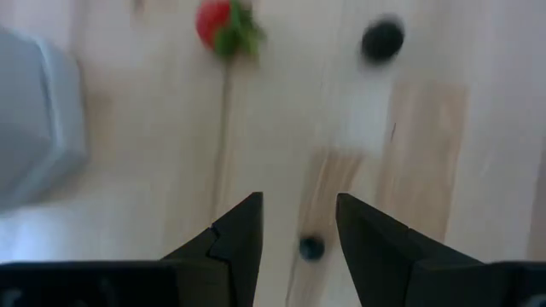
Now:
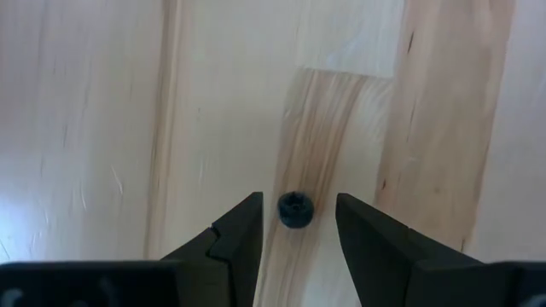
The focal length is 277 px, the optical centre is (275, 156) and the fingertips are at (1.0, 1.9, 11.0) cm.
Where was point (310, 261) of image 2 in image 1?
[322, 286]
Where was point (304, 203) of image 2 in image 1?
[318, 244]
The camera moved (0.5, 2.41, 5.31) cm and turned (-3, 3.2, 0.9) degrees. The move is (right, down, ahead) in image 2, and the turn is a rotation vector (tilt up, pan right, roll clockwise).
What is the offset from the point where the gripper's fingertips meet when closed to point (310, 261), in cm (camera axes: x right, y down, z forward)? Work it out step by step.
Same point in image 1: (322, 286)
Lens distortion: small
With the camera's turn undone = (322, 286) rotated by (3, -3.2, -0.9) degrees = (307, 267)
Shift in y = 267 - 261 = 6 px, too small to triangulate
Depth ≈ 12.3 cm
Right of the camera = (x - centre x) · depth / focal length = (310 - 275) · 12.3 / 277 = 1.6 cm
Down from the camera = (y - centre y) · depth / focal length = (261 - 156) · 12.3 / 277 = 4.7 cm
From the fingertips = (right, down, depth) - fingertips = (1.6, 4.7, 12.3) - (1.0, 1.9, 11.0) = (0.6, 2.8, 1.3) cm
Between the fingers? no
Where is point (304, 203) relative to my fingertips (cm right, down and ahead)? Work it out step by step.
Same point in image 1: (318, 244)
Lens distortion: small
With the camera's turn undone = (318, 244) rotated by (3, -3.2, -0.9) degrees = (303, 227)
Shift in y = 227 - 203 = 24 px
Pixels from centre = 227 - 156 = 71 px
Depth = (focal length · move down - pixels from centre · move ahead) / shift = (277 · 2.41 - 71 · 5.31) / 24 = (667.57 - 377.01) / 24 = 290.56 / 24 = 12.1 cm
Right of the camera = (x - centre x) · depth / focal length = (304 - 275) · 12.1 / 277 = 1.3 cm
Down from the camera = (y - centre y) · depth / focal length = (203 - 156) · 12.1 / 277 = 2.1 cm
From the fingertips = (right, down, depth) - fingertips = (1.3, 2.1, 12.1) - (1.0, 1.9, 11.0) = (0.3, 0.2, 1.1) cm
Between the fingers? maybe
